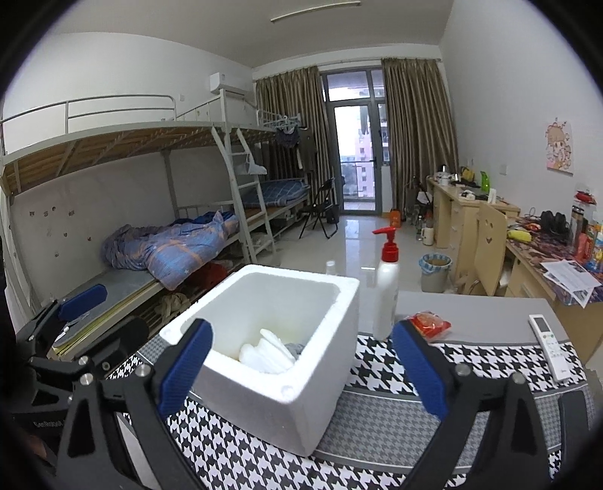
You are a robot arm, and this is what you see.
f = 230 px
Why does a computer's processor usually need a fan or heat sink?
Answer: It gives off heat as it works, and cooling keeps it from slowing down or being damaged.
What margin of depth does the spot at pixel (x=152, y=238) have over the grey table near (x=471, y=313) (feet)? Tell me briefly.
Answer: It's 3.7 feet deeper.
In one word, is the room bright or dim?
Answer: Bright
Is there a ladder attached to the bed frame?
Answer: Yes, a white metal ladder leads up to the top bunk.
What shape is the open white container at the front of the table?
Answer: It is a rectangular box with rounded corners.
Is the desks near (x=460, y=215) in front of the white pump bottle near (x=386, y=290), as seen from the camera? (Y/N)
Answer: N
